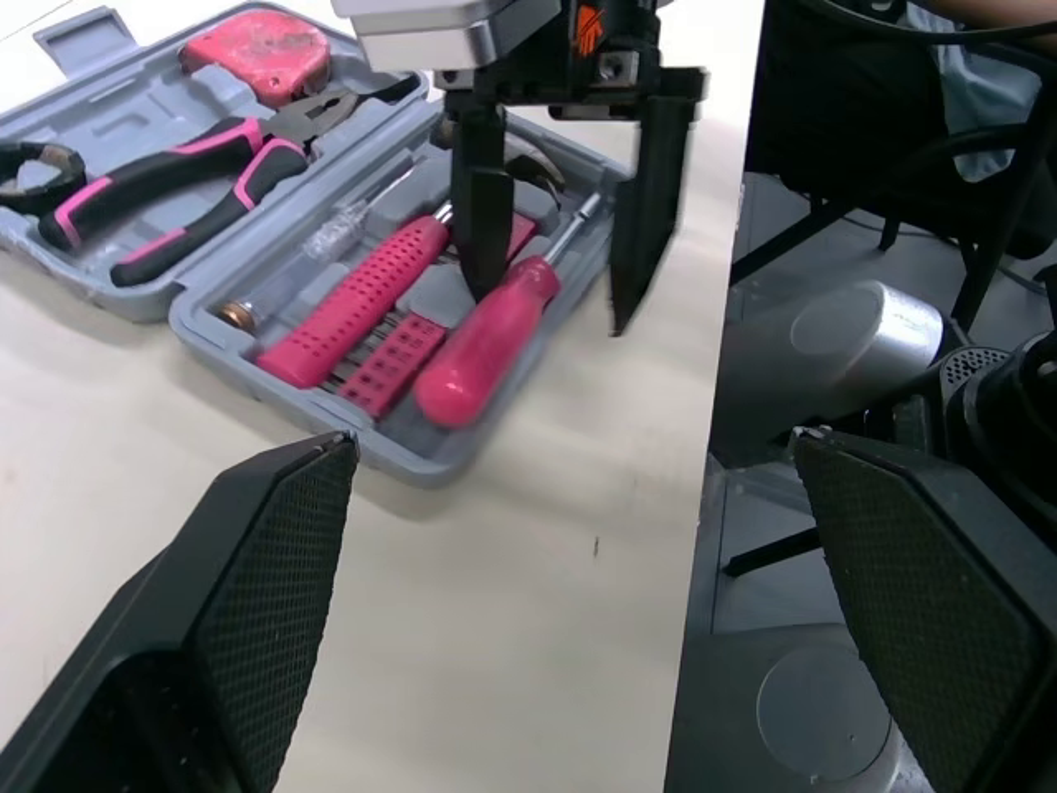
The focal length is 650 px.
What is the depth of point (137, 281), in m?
0.235
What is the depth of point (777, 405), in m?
0.413
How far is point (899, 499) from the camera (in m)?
0.075
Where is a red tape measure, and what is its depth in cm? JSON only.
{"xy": [258, 42], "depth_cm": 32.7}
